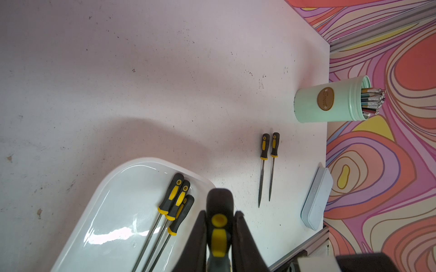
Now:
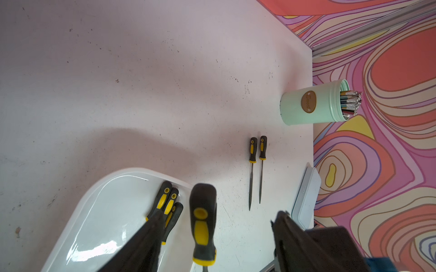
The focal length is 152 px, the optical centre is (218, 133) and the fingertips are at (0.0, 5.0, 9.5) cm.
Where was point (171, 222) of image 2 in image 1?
[182, 213]
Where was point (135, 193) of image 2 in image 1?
[148, 183]
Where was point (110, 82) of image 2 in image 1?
[126, 72]
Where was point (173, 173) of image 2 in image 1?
[185, 165]
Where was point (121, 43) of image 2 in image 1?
[138, 32]
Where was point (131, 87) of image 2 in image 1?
[146, 78]
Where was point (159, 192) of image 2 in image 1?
[171, 183]
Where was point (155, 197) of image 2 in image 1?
[167, 188]
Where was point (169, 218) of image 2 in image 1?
[180, 210]
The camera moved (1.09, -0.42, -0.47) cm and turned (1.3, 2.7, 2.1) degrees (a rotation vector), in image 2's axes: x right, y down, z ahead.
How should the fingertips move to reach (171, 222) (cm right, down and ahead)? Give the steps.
In image 1: (182, 213)
Lens distortion: small
Without the rotation = (182, 213) rotated by (-1.3, -2.7, -2.1) degrees = (177, 220)
Parallax in x = 177 − 171 = 6 px, too small to triangulate
Depth ≈ 24.7 cm
Right of the camera ≈ -7.6 cm
Down from the camera ≈ 13.4 cm
From the fingertips = (right, down, depth) − fingertips = (-7.6, 13.4, 24.7) − (0.0, 5.0, 9.5) = (-7.6, 8.4, 15.2) cm
Between the fingers? no
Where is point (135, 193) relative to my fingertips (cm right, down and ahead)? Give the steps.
In image 1: (148, 183)
Lens distortion: small
Without the rotation = (148, 183) rotated by (-1.3, -2.7, -2.1) degrees = (141, 191)
Parallax in x = 141 − 135 = 6 px, too small to triangulate
Depth ≈ 23.2 cm
Right of the camera ≈ -12.8 cm
Down from the camera ≈ 8.6 cm
From the fingertips = (right, down, depth) − fingertips = (-12.8, 8.6, 23.2) − (0.0, 5.0, 9.5) = (-12.8, 3.6, 13.7) cm
Between the fingers? no
